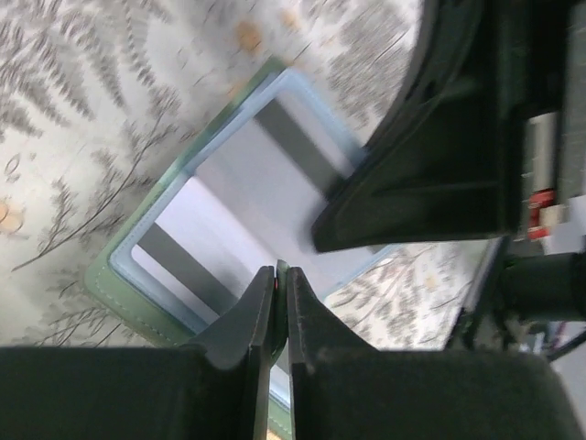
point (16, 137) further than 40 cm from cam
nope
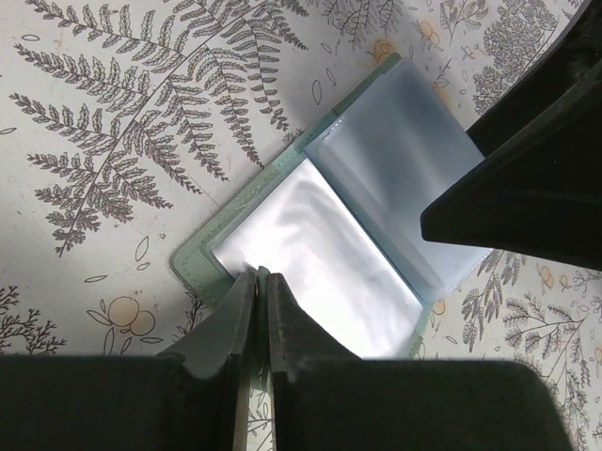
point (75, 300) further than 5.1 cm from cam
yep
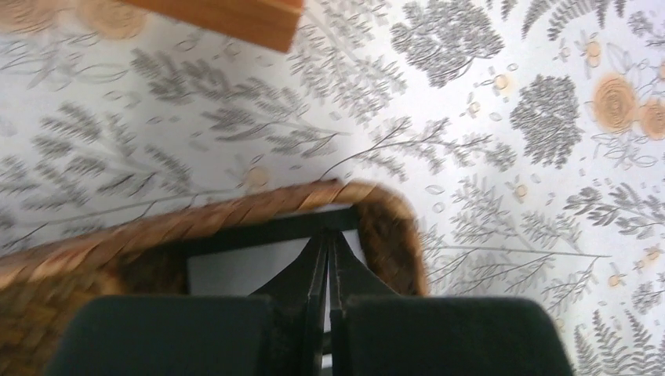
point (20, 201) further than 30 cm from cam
nope
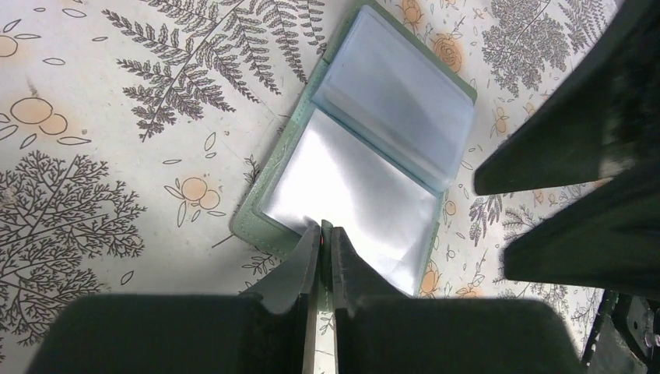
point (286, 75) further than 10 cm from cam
yep
